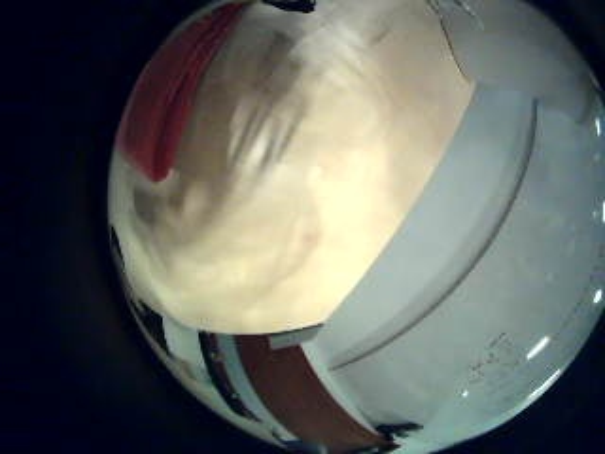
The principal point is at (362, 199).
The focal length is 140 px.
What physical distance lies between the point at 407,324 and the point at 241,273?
0.776 metres

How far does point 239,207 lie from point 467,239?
2.161 feet

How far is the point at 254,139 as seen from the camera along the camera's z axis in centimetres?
6.7

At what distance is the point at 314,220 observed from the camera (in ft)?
0.400

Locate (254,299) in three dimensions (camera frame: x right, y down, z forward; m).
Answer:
(-0.132, 0.121, 0.120)

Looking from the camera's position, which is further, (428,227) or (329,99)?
(428,227)

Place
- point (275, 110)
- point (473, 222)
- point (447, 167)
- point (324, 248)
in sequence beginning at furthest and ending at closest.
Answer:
1. point (447, 167)
2. point (473, 222)
3. point (324, 248)
4. point (275, 110)

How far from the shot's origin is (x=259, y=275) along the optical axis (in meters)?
0.112

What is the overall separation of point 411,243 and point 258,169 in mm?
661

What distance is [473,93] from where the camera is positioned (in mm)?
503

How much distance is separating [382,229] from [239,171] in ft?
0.566

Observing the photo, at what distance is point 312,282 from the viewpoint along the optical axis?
164mm

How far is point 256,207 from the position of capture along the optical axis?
87mm

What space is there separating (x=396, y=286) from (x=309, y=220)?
68.5 cm

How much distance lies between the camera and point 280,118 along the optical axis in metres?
0.071

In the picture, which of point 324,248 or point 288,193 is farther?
point 324,248

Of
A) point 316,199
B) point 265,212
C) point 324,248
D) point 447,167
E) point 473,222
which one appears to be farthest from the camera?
point 447,167

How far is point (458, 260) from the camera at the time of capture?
48.0 centimetres

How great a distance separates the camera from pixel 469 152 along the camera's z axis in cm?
51.6

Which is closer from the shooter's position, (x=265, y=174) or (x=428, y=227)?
(x=265, y=174)

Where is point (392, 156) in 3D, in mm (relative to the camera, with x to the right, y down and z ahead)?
(29, -44, 138)

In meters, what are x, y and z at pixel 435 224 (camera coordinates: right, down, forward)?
(0.317, 0.106, 0.572)

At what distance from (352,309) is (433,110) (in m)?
1.016
